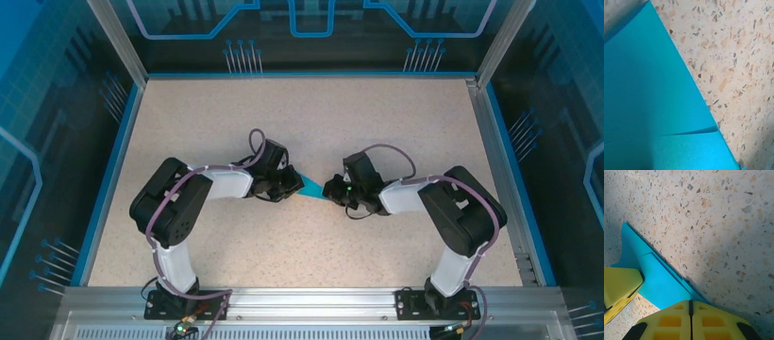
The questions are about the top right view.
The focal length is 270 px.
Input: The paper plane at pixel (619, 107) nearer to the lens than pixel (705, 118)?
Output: yes
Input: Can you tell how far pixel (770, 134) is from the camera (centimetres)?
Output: 15.5
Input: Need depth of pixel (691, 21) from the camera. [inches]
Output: 3.4
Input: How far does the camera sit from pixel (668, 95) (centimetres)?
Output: 8.5
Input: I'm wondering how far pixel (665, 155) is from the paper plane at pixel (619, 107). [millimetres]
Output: 29
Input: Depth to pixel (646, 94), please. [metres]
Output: 0.079
